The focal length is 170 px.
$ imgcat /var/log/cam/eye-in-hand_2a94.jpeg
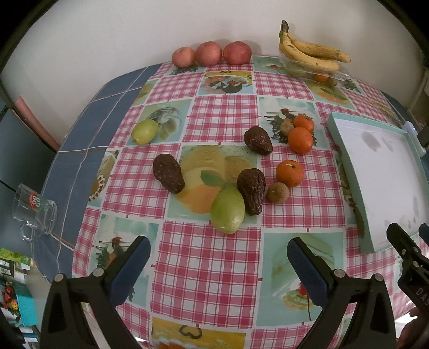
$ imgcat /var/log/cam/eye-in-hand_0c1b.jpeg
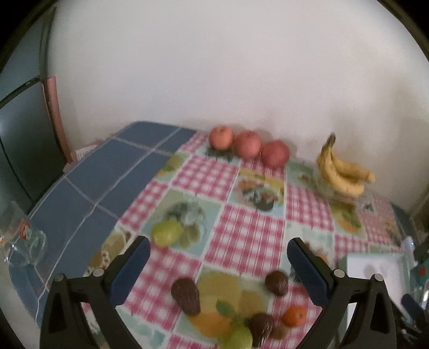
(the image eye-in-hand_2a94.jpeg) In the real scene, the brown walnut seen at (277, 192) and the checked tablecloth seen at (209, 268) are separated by 11.9cm, point to point.
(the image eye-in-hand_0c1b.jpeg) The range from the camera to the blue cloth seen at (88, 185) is 31.5cm.
